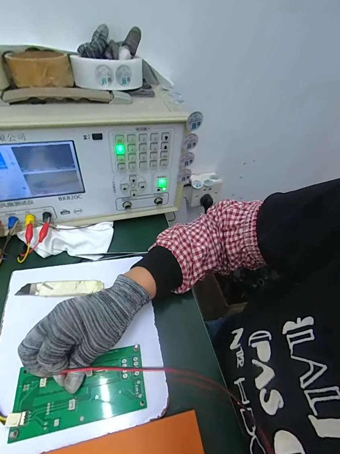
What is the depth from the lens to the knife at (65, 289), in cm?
33.0
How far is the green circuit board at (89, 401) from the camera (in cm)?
25.7
